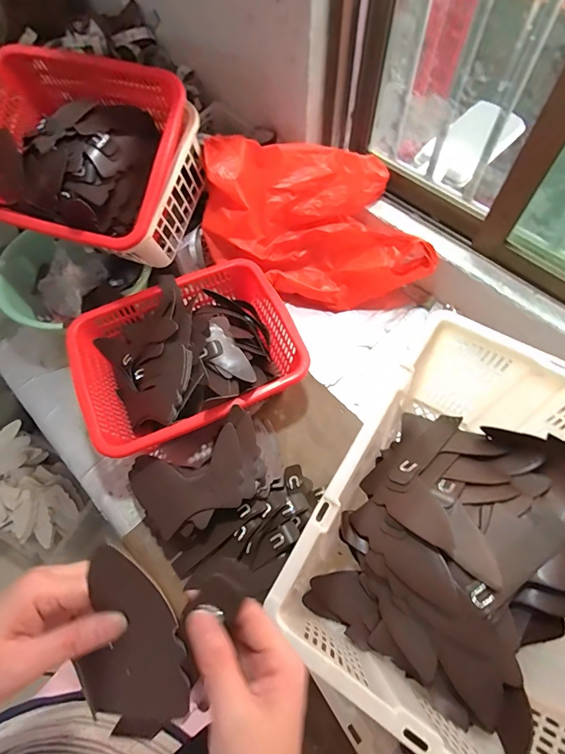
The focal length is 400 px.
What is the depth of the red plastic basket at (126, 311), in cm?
75.6
